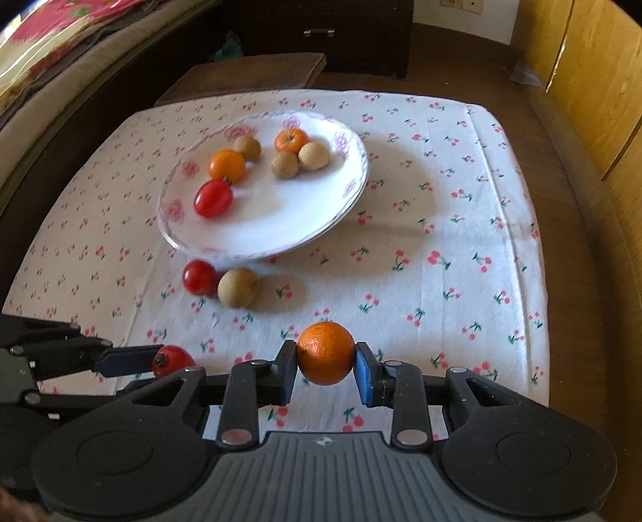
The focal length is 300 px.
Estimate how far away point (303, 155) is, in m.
0.25
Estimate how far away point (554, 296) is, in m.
0.47
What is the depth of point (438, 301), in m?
0.20
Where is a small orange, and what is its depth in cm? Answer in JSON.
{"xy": [324, 347], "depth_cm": 13.3}
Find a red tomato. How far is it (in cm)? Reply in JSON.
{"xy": [215, 196], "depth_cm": 23.2}
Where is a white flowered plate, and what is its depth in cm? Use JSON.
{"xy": [273, 216], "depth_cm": 24.6}
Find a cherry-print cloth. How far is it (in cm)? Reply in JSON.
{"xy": [431, 272], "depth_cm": 21.4}
